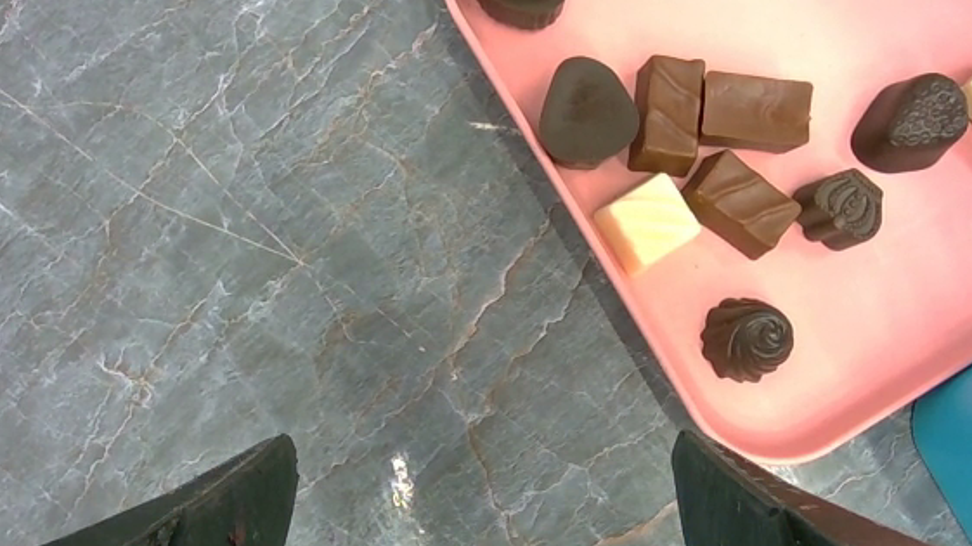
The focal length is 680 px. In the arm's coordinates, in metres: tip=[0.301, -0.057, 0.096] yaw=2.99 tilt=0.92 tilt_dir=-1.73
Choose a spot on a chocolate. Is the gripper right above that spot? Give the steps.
Chocolate: at (915, 120)
Where the gripper would land: (487, 430)
Offset right in the picture: about 0.141 m
Offset up in the picture: about 0.101 m
Picture right, in the arm's axes = (cos(yaw), sin(yaw)) = (cos(2.99), sin(2.99)) = (-0.989, 0.151)
Picture up, in the arm's axes = (-sin(yaw), cos(yaw)) = (-0.151, -0.989)
Move = offset right * picture right + offset up * picture up = 0.141 * (-0.989, 0.151) + 0.101 * (-0.151, -0.989) = (-0.155, -0.079) m
New position = tip + move = (0.301, -0.057) + (-0.155, -0.079) = (0.146, -0.136) m
Distance to move = sqrt((-0.155)^2 + (-0.079)^2) = 0.174 m
Lined up (within 0.02 m)? 0.174 >= 0.02, so no
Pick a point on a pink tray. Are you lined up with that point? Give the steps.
Pink tray: at (894, 312)
Where the gripper would land: (487, 430)
Offset right in the picture: about 0.143 m
Offset up in the picture: about 0.039 m
Picture right, in the arm's axes = (cos(yaw), sin(yaw)) = (cos(2.99), sin(2.99)) = (-0.989, 0.151)
Picture up, in the arm's axes = (-sin(yaw), cos(yaw)) = (-0.151, -0.989)
Move = offset right * picture right + offset up * picture up = 0.143 * (-0.989, 0.151) + 0.039 * (-0.151, -0.989) = (-0.147, -0.017) m
New position = tip + move = (0.301, -0.057) + (-0.147, -0.017) = (0.154, -0.074) m
Distance to move = sqrt((-0.147)^2 + (-0.017)^2) = 0.148 m
Lined up (within 0.02 m)? 0.148 >= 0.02, so no
